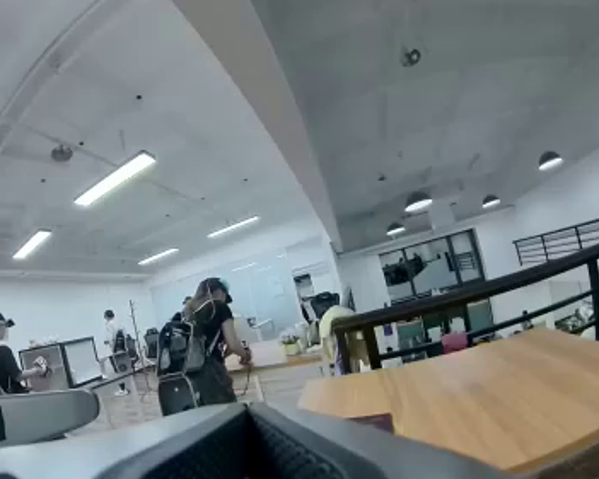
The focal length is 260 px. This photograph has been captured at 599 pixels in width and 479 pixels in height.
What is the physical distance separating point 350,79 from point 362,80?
190 mm

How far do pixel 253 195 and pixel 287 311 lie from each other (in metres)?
2.74

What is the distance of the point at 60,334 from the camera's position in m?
3.69

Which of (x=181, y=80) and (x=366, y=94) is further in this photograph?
(x=366, y=94)

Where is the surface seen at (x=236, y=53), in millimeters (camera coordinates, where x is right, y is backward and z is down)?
(-221, -921, -756)

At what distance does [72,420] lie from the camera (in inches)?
3.03

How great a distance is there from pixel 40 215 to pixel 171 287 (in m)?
3.55

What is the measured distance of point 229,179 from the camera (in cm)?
488.8

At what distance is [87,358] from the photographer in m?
1.80

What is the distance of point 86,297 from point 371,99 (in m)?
6.80

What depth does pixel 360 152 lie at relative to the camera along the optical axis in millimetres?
4897

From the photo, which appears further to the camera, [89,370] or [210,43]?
[89,370]

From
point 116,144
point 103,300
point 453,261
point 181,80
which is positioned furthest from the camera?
point 453,261

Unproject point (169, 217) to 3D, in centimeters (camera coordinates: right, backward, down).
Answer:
(-288.4, -534.1, -56.9)

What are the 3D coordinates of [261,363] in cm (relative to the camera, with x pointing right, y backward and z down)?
(-25.3, -171.0, 90.2)

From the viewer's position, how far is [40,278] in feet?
12.21

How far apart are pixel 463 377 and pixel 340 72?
11.016ft

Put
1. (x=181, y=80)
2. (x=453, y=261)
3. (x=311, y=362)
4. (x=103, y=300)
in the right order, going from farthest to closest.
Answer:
1. (x=453, y=261)
2. (x=103, y=300)
3. (x=181, y=80)
4. (x=311, y=362)

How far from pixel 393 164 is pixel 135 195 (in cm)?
524.9

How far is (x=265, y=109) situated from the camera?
131.8 centimetres

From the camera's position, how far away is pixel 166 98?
2.64 meters

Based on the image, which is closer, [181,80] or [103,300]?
[181,80]

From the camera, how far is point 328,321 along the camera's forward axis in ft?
4.47
